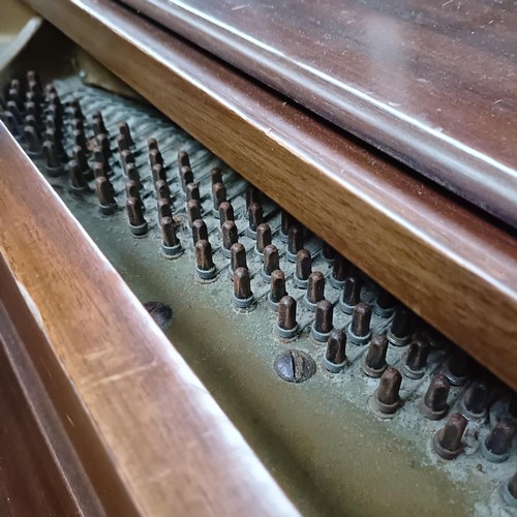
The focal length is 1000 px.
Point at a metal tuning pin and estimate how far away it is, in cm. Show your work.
Pixel: (387, 394)
Endpoints: (382, 417), (393, 368)
Apparent size = sqrt((393 - 382)**2 + (417 - 368)**2) = 50 px
True size ~ 2.4 cm
Distance from the camera = focal length * true size / apparent size = 1000 * 2.4 / 50 = 48.0 cm
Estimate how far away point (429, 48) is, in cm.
49.5
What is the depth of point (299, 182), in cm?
46.4
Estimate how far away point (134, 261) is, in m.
0.590
